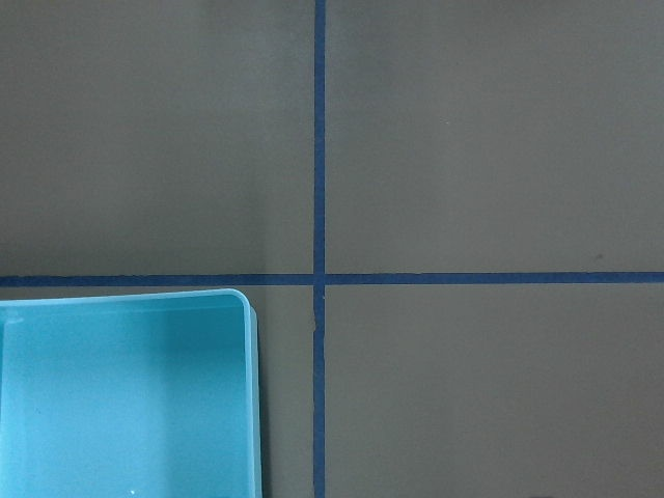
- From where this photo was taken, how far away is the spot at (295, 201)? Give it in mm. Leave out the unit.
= 454
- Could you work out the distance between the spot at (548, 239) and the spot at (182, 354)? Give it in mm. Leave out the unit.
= 357
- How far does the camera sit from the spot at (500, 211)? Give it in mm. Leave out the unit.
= 459
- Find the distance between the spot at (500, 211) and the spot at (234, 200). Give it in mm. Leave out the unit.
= 253
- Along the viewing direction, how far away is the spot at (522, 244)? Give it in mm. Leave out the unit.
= 455
